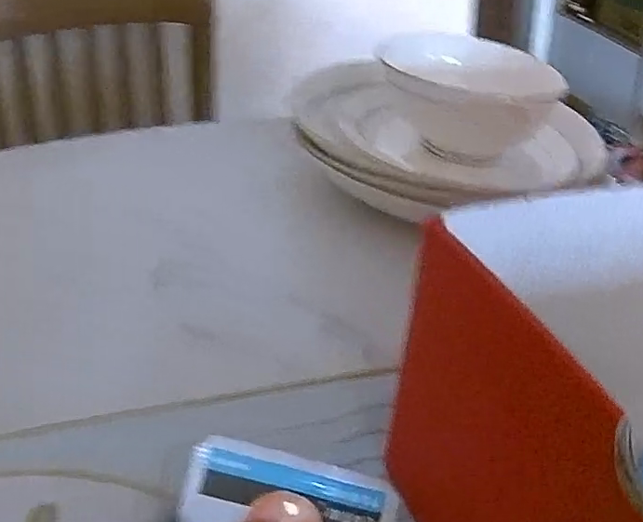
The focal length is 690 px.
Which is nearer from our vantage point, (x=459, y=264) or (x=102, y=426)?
(x=459, y=264)

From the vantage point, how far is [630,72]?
7.951 feet

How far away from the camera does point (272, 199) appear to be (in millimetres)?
431

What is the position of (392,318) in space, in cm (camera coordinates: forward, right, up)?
(33.9, 3.5, -2.8)

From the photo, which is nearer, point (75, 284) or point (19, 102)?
point (75, 284)

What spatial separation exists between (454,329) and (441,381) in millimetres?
20

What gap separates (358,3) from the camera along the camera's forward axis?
1.17 meters

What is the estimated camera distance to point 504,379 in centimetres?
17.6

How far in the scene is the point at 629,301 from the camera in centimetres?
26.3

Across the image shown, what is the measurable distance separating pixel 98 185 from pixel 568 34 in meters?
2.77

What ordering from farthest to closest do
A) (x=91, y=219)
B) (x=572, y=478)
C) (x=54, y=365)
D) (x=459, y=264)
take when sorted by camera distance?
(x=91, y=219) → (x=54, y=365) → (x=459, y=264) → (x=572, y=478)

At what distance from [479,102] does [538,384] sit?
0.778 ft

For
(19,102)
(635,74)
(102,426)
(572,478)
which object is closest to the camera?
(572,478)

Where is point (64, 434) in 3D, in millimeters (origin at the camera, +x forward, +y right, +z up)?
(265, -105, -69)

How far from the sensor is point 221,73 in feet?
3.83

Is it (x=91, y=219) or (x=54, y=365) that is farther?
(x=91, y=219)

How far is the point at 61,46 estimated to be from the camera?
102.2cm

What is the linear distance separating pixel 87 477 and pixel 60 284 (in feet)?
0.45

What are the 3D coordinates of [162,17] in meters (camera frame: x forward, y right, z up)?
(0.985, -0.224, 0.375)

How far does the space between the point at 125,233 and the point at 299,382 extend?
6.26 inches

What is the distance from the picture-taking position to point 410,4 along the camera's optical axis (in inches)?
46.88

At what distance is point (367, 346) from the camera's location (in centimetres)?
32.0

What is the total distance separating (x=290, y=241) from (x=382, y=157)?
0.07m
